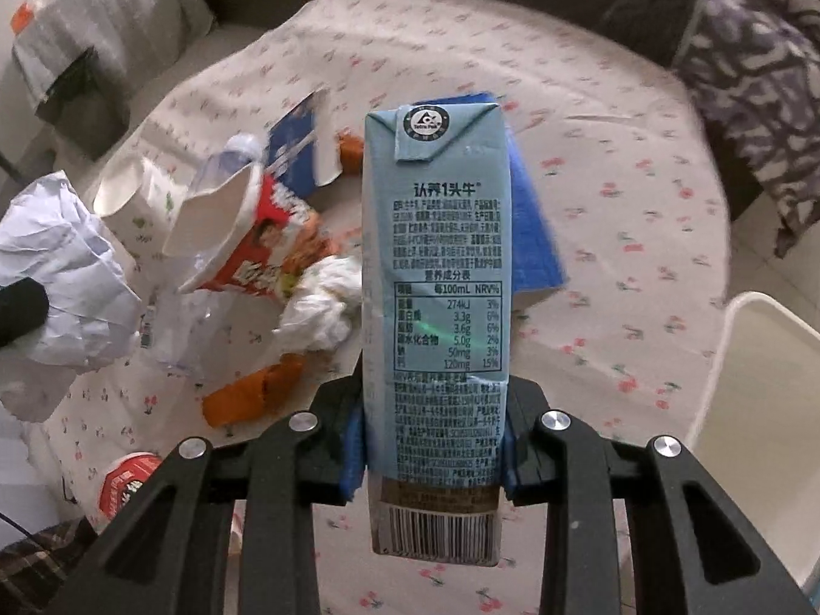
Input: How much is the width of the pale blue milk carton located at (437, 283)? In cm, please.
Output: It's about 3.3 centimetres across.
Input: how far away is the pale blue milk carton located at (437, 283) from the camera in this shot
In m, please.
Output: Somewhere near 0.079 metres.
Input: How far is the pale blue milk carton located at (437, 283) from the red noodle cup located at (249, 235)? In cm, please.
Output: I get 12.0 centimetres.
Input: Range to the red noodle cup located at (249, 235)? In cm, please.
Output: Close to 16.1 centimetres.
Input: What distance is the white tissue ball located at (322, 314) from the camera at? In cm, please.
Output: 18.0 centimetres, roughly.
